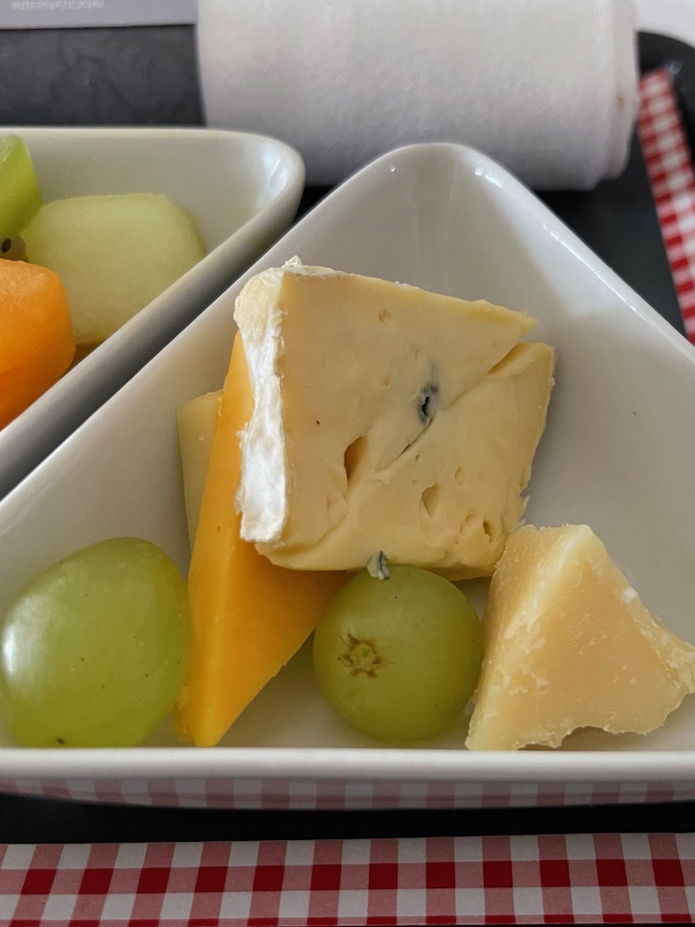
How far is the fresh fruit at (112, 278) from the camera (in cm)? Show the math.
Opposite edges: (66, 296), (193, 220)
Actual size ≈ 2.2 cm
Size in pixels = √((193 − 66)² + (296 − 220)²) = 148 px
Focal length ≈ 1000 px
Depth = focal length × actual size / size in pixels = 1000 × 2.2 / 148 = 14.9 cm
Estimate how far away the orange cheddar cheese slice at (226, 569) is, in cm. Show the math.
Opposite edges: (244, 353), (180, 734)
Actual size ≈ 4.3 cm
Size in pixels = √((244 − 180)² + (734 − 353)²) = 386 px
Depth = focal length × actual size / size in pixels = 1000 × 4.3 / 386 = 11.1 cm
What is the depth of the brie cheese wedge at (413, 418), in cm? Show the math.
Opposite edges: (295, 257), (295, 570)
Actual size ≈ 3.7 cm
Size in pixels = 570 − 257 = 313 px
Depth = focal length × actual size / size in pixels = 1000 × 3.7 / 313 = 11.8 cm
